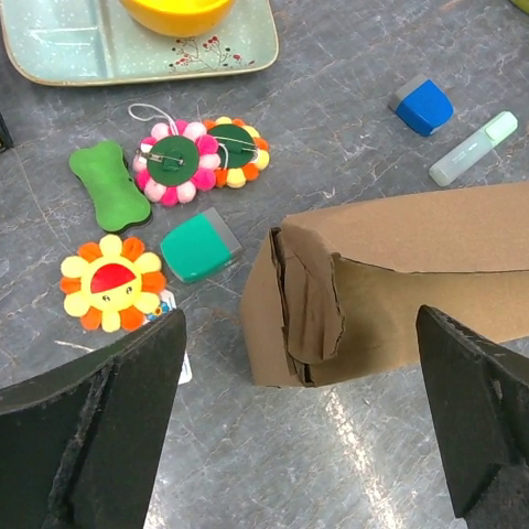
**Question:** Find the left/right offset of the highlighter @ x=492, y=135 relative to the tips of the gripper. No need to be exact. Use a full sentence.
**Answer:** Measured sideways from the fingers, the position of the highlighter @ x=492, y=135 is 18 centimeters to the right.

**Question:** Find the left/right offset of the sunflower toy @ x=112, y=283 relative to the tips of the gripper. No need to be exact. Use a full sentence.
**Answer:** Measured sideways from the fingers, the position of the sunflower toy @ x=112, y=283 is 13 centimeters to the left.

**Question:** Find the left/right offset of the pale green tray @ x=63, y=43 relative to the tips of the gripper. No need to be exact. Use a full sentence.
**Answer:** Measured sideways from the fingers, the position of the pale green tray @ x=63, y=43 is 20 centimeters to the left.

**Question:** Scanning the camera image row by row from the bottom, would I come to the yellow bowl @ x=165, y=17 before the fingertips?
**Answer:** No.

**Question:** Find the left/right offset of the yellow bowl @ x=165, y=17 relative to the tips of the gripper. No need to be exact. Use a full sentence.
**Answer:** Measured sideways from the fingers, the position of the yellow bowl @ x=165, y=17 is 11 centimeters to the left.

